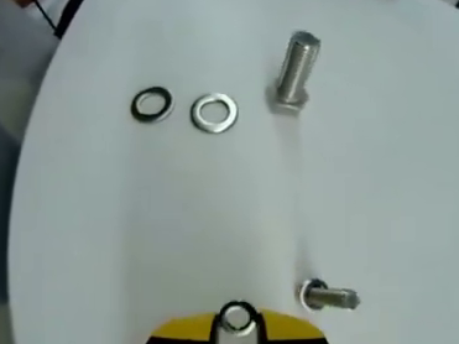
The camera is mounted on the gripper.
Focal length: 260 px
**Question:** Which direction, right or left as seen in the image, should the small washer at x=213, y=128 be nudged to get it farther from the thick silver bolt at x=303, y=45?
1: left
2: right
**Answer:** 1

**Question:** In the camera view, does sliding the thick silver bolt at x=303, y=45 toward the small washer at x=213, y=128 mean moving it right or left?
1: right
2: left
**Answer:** 2

